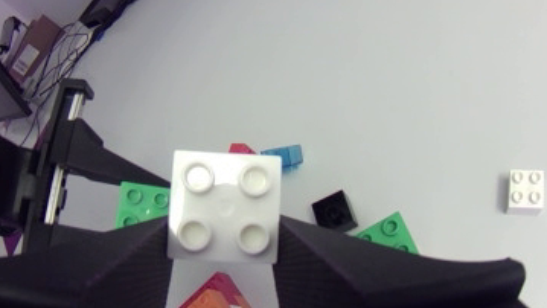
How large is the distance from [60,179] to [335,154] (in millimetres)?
251

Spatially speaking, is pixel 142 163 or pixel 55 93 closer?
pixel 142 163

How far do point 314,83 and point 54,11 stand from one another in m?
1.985

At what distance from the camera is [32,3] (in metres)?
1.654

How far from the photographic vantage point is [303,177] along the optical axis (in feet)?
1.157

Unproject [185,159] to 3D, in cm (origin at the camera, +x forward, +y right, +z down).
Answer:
(9.7, -2.5, 0.2)

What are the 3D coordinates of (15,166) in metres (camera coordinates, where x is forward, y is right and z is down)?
(0.167, -0.153, 0.010)

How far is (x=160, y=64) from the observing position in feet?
2.030

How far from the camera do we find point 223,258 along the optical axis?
0.313 feet

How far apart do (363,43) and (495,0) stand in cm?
17.8

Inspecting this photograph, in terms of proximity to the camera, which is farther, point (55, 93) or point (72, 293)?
point (55, 93)

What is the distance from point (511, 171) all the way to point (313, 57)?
10.82 inches

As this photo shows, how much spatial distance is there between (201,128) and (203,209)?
0.386 m

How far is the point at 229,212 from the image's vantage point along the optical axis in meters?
0.096

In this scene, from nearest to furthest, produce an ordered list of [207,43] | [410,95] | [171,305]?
[410,95] → [171,305] → [207,43]

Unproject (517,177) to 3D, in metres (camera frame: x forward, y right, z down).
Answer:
(0.225, 0.194, 0.022)

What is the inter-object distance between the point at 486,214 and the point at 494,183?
27mm

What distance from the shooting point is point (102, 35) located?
0.923 metres

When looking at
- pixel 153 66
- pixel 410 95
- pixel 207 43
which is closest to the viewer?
pixel 410 95

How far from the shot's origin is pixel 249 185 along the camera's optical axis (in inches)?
3.89

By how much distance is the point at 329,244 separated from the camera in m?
0.077

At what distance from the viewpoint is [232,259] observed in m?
0.096

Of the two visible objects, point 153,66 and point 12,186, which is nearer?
point 12,186
